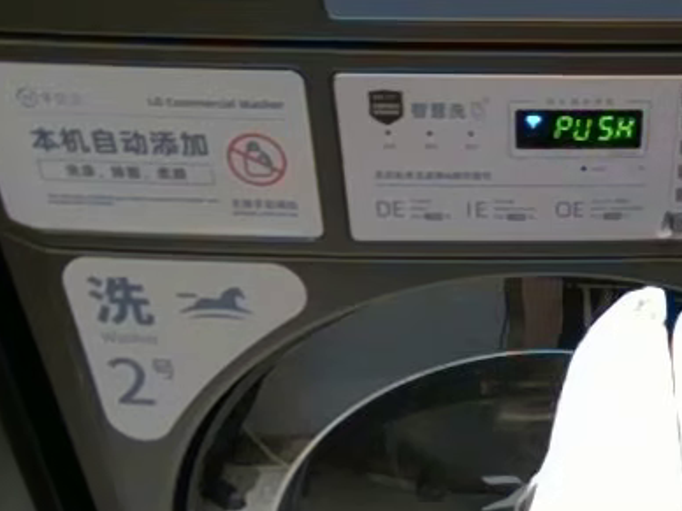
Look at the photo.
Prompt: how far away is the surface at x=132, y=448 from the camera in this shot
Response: The z-distance from the camera to the surface at x=132, y=448 is 0.824 metres.

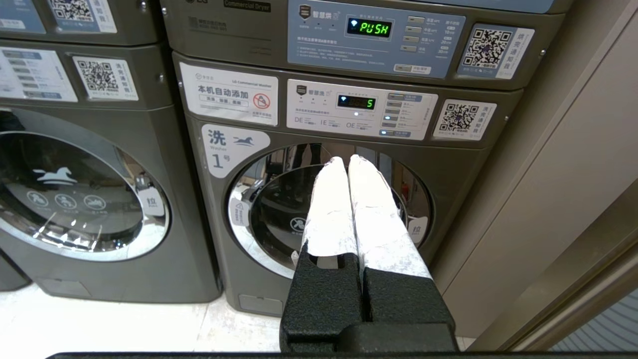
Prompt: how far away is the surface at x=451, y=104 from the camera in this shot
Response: The z-distance from the camera to the surface at x=451, y=104 is 0.614 metres.

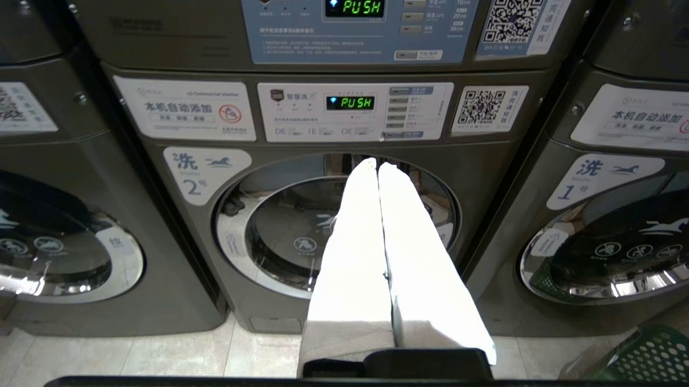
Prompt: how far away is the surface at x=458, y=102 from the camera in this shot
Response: The z-distance from the camera to the surface at x=458, y=102 is 0.533 metres.

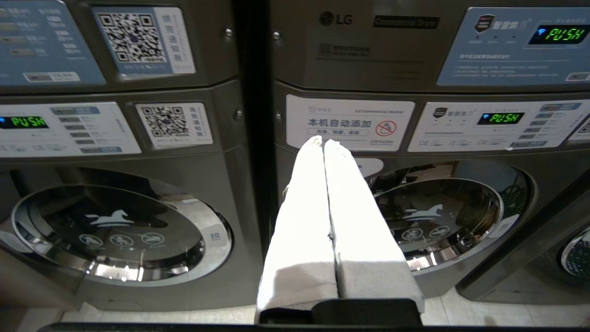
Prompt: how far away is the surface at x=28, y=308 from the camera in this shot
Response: The z-distance from the camera to the surface at x=28, y=308 is 1.083 metres.

